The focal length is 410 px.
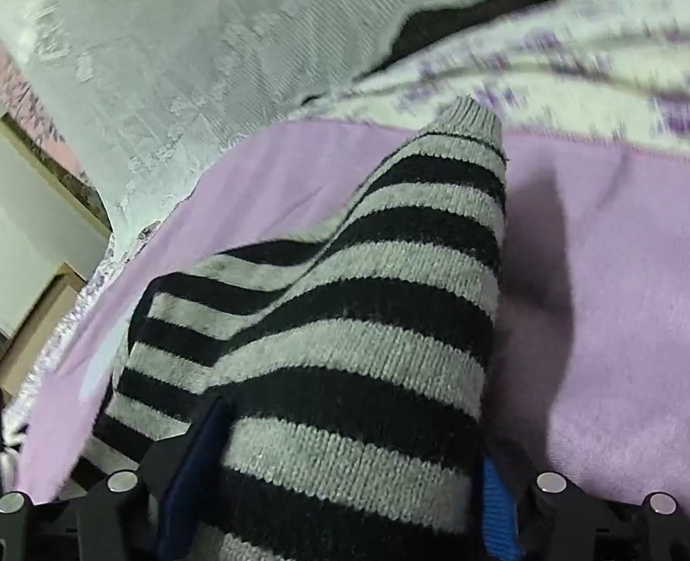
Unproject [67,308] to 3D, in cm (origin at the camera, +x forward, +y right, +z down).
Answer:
(136.5, -111.0, 10.2)

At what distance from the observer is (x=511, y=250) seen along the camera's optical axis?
144 millimetres

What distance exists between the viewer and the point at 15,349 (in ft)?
3.93

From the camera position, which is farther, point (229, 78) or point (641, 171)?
point (229, 78)

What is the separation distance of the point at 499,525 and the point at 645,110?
0.18m

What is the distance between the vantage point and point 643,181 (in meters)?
0.12

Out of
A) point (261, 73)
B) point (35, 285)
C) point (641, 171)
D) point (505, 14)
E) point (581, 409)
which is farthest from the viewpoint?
point (35, 285)

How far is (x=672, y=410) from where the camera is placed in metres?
0.07

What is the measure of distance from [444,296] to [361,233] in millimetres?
33

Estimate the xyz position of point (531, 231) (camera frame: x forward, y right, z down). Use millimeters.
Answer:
(145, 71, -19)

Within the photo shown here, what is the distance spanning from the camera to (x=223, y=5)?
1.597 feet

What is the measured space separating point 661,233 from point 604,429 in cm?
6.7

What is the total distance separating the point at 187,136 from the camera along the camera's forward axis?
2.357ft

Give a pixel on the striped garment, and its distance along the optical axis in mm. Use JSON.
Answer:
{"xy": [370, 343], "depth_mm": 93}

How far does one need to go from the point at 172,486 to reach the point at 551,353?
10.3 centimetres

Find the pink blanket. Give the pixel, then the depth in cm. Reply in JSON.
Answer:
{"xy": [670, 343], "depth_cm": 8.1}

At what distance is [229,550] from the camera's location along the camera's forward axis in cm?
7.1

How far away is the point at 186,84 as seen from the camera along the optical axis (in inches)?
24.65

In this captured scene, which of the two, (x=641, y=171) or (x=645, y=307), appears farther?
(x=641, y=171)
